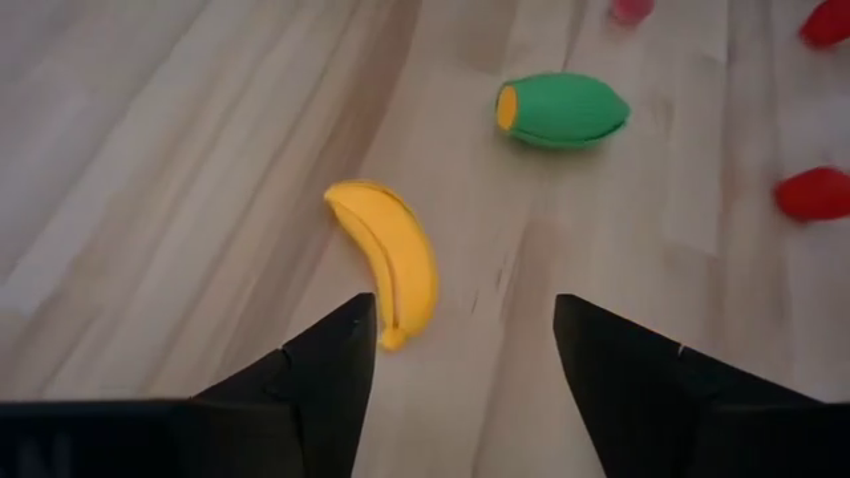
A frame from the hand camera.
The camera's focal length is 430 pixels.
Two claims: the red strawberry near 813,194 is to the left of the curved yellow plastic banana, or the red strawberry near 813,194 is to the right of the curved yellow plastic banana, from the camera's view. Which direction appears in the true claim: right or left?
Answer: right
Once the picture is given a quarter turn to the left, is the red strawberry near 813,194 positioned higher or lower than the curved yellow plastic banana?
Answer: higher
